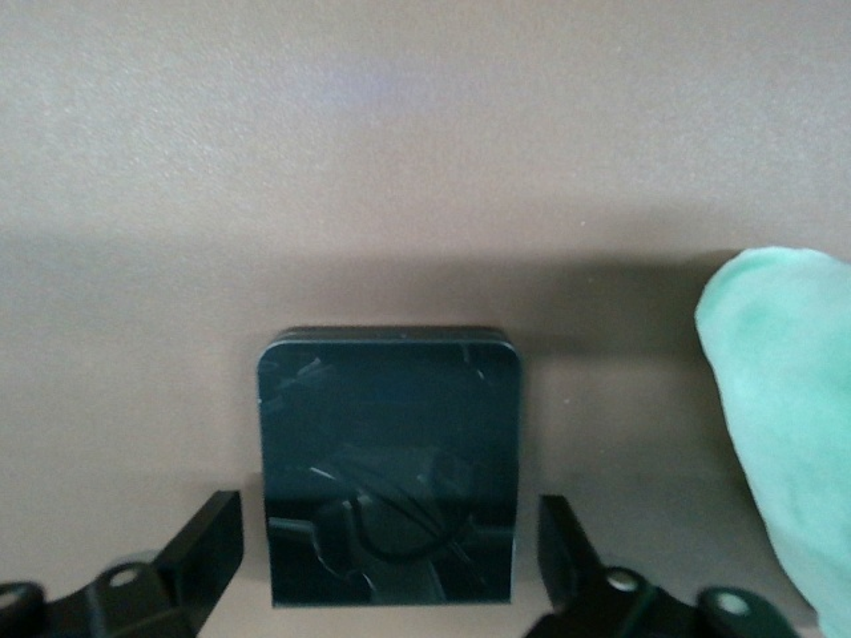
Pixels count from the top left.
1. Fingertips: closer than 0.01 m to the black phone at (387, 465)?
No.
